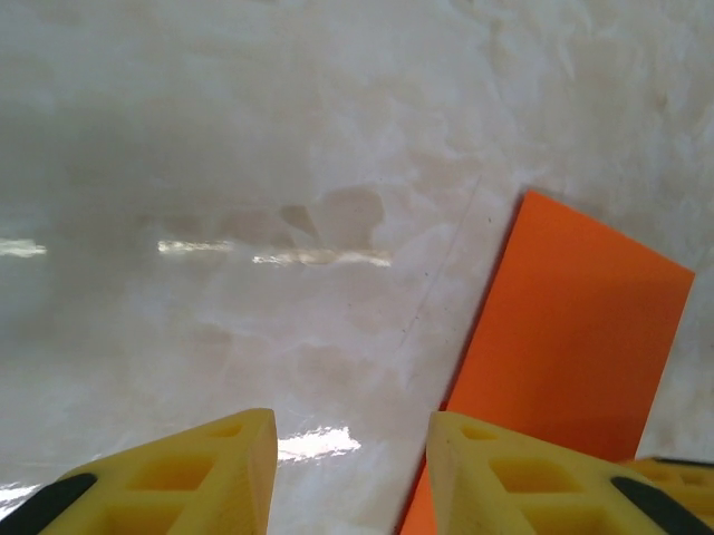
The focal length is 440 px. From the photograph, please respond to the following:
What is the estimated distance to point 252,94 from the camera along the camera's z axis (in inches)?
5.32

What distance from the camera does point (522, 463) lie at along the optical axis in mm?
70

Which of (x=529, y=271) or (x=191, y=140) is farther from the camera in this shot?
(x=529, y=271)

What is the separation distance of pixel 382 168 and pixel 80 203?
97mm

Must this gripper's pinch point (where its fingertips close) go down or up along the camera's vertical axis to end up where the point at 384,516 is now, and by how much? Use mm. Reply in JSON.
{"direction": "down", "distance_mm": 66}

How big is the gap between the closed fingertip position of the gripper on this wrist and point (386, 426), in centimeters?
8.5

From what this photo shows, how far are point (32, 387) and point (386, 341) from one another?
11.2cm

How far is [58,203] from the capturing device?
11.4 cm

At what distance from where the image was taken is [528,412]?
0.21 meters

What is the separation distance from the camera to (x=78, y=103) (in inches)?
4.48

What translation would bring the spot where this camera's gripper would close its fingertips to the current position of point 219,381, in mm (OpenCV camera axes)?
(-42, 1, 46)

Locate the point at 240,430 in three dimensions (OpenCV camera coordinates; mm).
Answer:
(-20, 29, 79)

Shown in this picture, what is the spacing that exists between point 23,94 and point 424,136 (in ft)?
0.41

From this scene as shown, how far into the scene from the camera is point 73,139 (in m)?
0.11

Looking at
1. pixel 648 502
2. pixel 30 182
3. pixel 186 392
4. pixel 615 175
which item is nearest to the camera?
pixel 648 502

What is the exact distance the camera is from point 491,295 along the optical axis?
7.62 inches

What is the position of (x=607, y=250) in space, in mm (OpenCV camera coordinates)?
(133, -11, 226)

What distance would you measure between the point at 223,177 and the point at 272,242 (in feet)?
0.08

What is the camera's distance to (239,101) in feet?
0.44

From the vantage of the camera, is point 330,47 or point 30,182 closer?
point 30,182

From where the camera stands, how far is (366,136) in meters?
0.16

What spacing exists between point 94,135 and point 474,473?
12.1 centimetres

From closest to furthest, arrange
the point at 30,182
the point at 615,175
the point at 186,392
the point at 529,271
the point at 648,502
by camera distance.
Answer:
the point at 648,502 → the point at 30,182 → the point at 186,392 → the point at 529,271 → the point at 615,175

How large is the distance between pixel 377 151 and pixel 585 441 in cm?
18.9

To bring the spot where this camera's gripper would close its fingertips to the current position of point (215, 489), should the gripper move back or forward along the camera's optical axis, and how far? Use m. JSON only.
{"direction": "back", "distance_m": 0.034}

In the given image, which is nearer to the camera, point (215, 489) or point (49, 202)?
point (215, 489)

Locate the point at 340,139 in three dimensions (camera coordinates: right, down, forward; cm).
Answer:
(-0.3, -4.5, 15.1)
